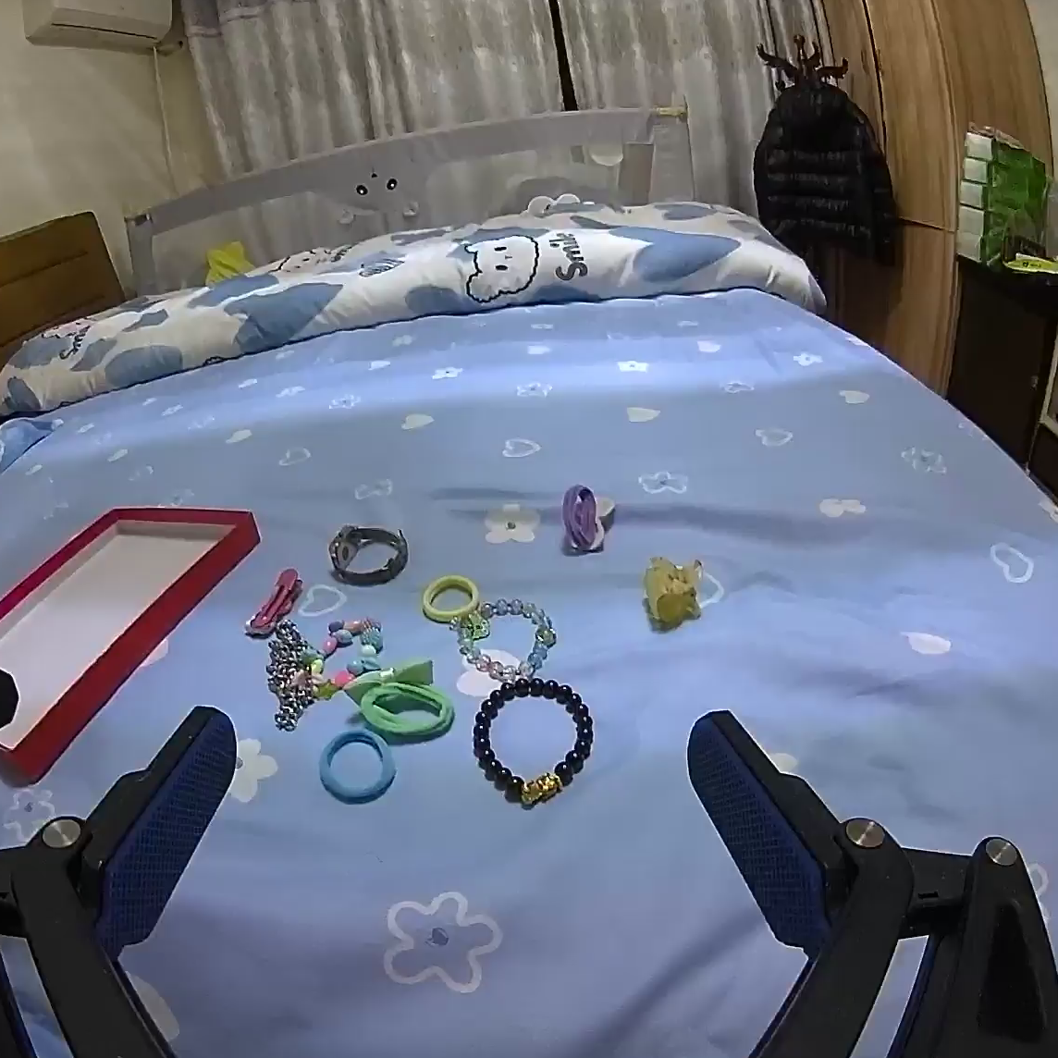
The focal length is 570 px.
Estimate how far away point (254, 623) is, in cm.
36.3
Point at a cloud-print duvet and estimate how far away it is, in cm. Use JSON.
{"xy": [572, 252], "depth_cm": 100.7}
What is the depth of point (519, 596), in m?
0.356
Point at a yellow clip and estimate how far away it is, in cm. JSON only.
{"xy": [669, 586], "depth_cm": 30.4}
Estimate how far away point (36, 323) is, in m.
1.299
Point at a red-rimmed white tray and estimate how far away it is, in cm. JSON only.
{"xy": [99, 608], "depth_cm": 42.3}
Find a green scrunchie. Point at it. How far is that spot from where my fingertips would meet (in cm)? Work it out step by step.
Where the fingertips would meet: at (461, 706), depth ≈ 12.9 cm
Green scrunchie: at (381, 707), depth ≈ 27.3 cm
Ahead = object depth − fingertip depth = 27.3 − 12.9 = 14.4 cm
Right of the fingertips ≈ -3.9 cm
Down from the fingertips ≈ 4.2 cm
Distance = √(ahead² + right² + down²) = √(14.4² + (-3.9)² + 4.2²) = 15.5 cm
